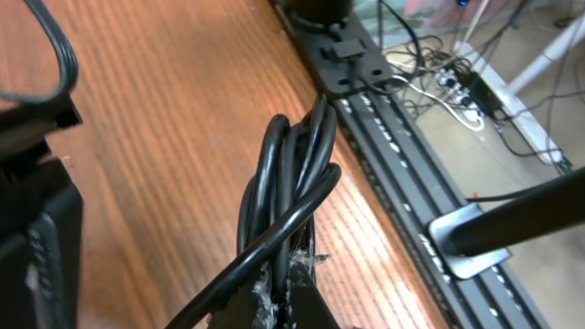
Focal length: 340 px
How far into the scene is the spot at pixel (5, 91), counting from the camera (cm)? 28.8 cm
Next, the distance between the spot at pixel (558, 278) and the spot at pixel (443, 23). Report lengths in cm. 115.4 cm
Let me know the depth of the spot at pixel (443, 23). Report lengths in cm. 160.4 cm
